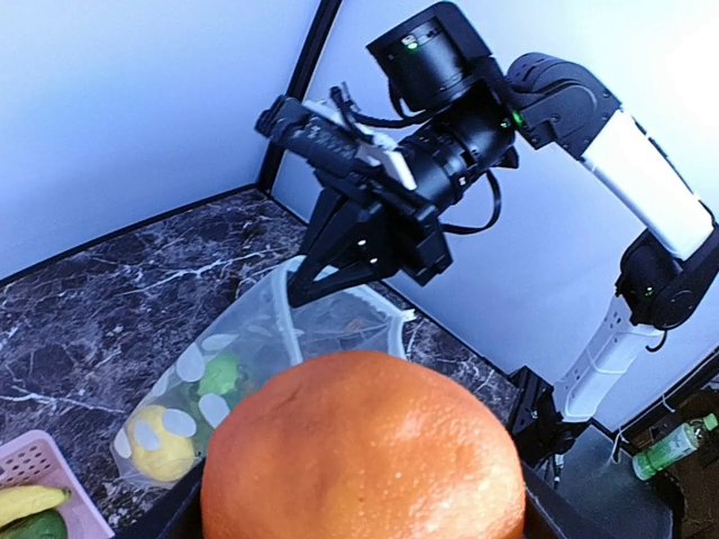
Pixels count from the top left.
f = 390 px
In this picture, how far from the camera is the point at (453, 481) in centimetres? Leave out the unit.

5.8

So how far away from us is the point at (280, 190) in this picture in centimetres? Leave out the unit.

90.7

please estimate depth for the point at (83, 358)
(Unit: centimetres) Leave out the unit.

40.3

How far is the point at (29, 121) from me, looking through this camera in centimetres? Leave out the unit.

35.1

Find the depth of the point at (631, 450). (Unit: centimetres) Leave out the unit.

62.9

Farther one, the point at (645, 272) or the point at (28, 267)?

point at (28, 267)

